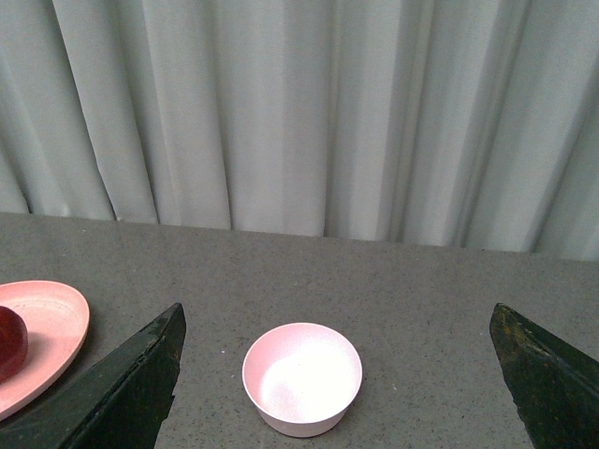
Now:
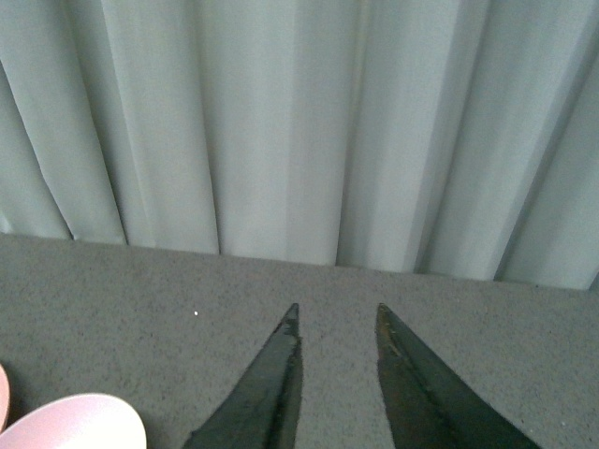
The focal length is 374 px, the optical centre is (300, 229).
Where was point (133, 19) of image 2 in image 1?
[169, 51]
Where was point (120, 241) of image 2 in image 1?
[153, 221]
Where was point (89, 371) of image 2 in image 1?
[138, 304]
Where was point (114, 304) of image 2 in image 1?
[152, 262]
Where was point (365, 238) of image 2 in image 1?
[346, 214]
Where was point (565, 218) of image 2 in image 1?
[503, 194]
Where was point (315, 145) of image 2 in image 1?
[302, 139]
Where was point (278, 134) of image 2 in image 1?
[274, 131]
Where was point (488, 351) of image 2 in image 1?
[434, 291]
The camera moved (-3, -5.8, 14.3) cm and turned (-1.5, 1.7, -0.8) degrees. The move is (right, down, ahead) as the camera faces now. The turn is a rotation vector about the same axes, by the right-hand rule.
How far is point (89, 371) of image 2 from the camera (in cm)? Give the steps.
Match in image 1: (138, 304)
Lens distortion: small
Without the rotation = (138, 304) rotated by (1.5, -1.7, 0.8) degrees = (124, 292)
Parallax in y = 292 - 371 = -79 px
Pixels from centre = 292 - 229 = 63 px
Depth = (focal length * move down - pixels from centre * move ahead) / parallax = (374 * (-5.8) - 63 * 14.3) / (-79) = (-2169.2 - 900.9) / (-79) = -3070.1 / (-79) = 38.9 cm
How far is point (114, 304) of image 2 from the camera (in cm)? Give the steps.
Match in image 1: (152, 262)
Lens distortion: small
Without the rotation = (152, 262) rotated by (1.5, -1.7, 0.8) degrees = (139, 250)
Parallax in y = 250 - 304 = -54 px
Pixels from centre = 250 - 229 = 21 px
Depth = (focal length * move down - pixels from centre * move ahead) / parallax = (374 * (-5.8) - 21 * 14.3) / (-54) = (-2169.2 - 300.3) / (-54) = -2469.5 / (-54) = 45.7 cm
